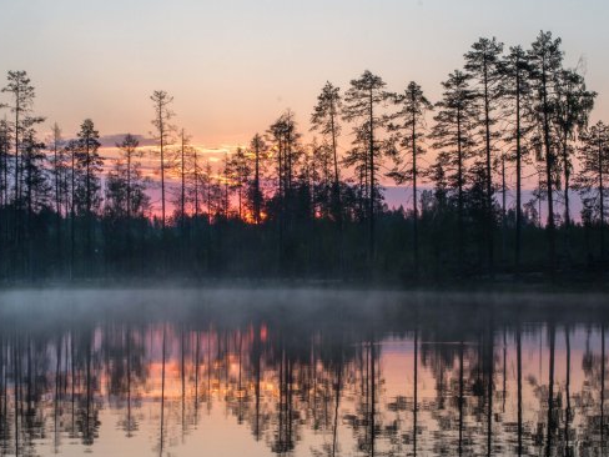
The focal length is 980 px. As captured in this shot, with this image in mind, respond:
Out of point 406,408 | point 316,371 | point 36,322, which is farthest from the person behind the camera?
point 36,322

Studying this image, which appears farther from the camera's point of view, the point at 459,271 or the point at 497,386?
the point at 459,271

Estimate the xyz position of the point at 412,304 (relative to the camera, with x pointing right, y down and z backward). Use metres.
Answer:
(6.00, 4.20, -54.60)

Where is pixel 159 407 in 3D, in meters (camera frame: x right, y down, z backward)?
(-2.73, 3.37, -18.39)

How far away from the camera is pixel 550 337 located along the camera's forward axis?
32.1 m

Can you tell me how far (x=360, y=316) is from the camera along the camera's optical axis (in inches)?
1767

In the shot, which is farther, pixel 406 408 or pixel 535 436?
pixel 406 408

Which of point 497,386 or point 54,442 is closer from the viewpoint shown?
point 54,442

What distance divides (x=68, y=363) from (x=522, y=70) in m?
48.3

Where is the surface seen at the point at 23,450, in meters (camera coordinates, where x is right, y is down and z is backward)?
(-4.12, 3.25, -14.30)

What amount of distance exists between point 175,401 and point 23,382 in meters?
4.66

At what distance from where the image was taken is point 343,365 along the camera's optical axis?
24.8 metres

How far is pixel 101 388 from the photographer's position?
69.3 feet

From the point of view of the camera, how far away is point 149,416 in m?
17.4

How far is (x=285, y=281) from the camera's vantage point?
79.5 m

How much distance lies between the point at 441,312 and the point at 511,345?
17.4m

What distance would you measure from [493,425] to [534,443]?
1544 mm

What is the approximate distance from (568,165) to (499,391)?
49.8 meters

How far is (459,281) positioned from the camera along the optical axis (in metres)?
66.2

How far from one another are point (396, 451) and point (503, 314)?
3268 centimetres

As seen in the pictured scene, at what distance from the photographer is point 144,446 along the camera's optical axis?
14.6 m

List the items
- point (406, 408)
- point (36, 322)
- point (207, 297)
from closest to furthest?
1. point (406, 408)
2. point (36, 322)
3. point (207, 297)

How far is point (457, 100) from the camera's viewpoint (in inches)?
2799
